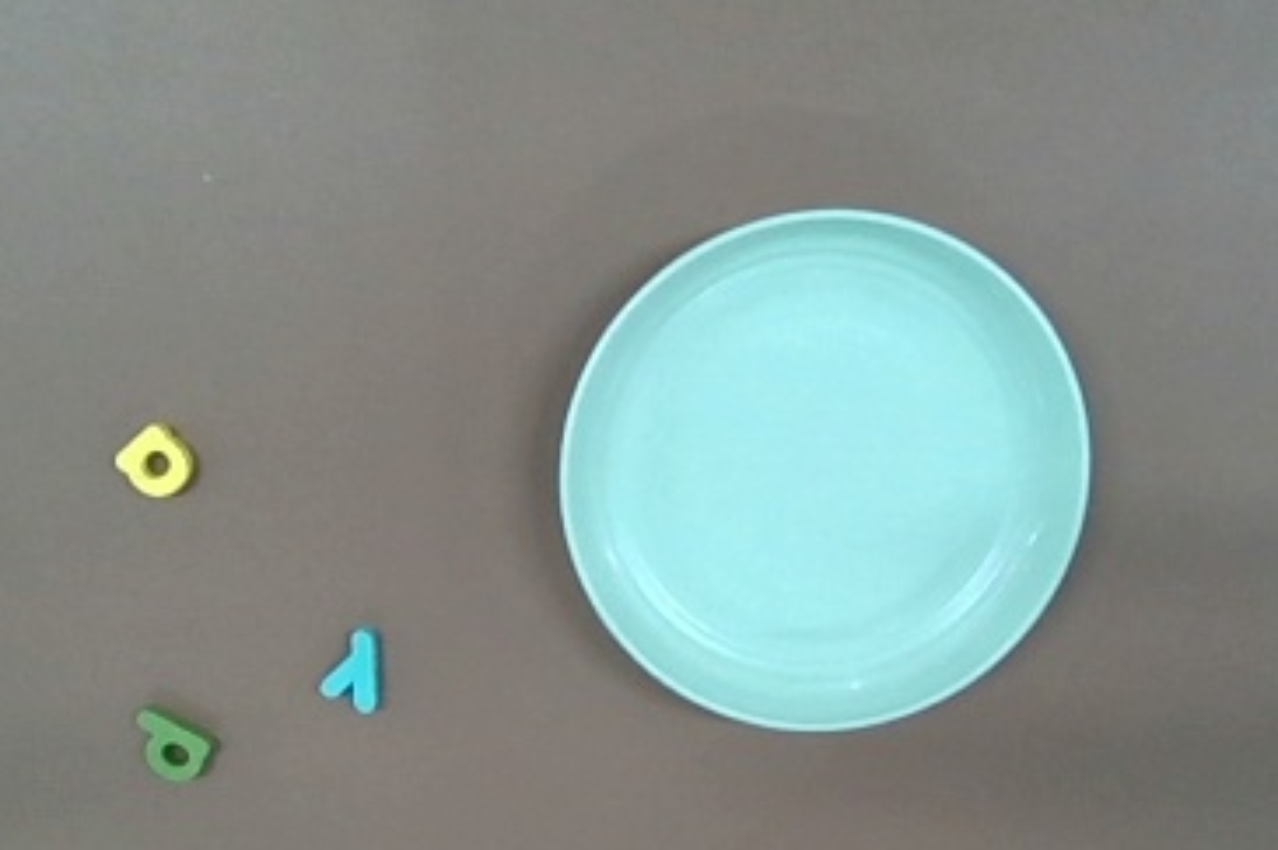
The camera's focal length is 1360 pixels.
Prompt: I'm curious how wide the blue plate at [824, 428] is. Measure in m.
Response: 0.197 m

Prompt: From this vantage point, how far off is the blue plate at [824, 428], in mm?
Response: 525 mm

